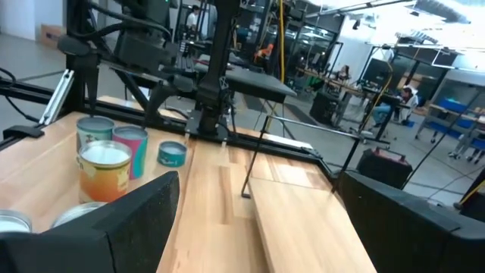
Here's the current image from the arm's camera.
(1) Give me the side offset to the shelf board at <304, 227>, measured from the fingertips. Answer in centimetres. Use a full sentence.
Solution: Measured sideways from the fingers, the position of the shelf board at <304, 227> is 9.4 cm right.
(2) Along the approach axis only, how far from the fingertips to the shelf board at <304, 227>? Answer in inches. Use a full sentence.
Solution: Looking down the gripper's axis, the fingertips are behind the shelf board at <304, 227> by 9.1 in.
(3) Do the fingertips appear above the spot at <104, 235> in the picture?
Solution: Yes.
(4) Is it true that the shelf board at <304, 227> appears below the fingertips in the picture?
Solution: Yes.
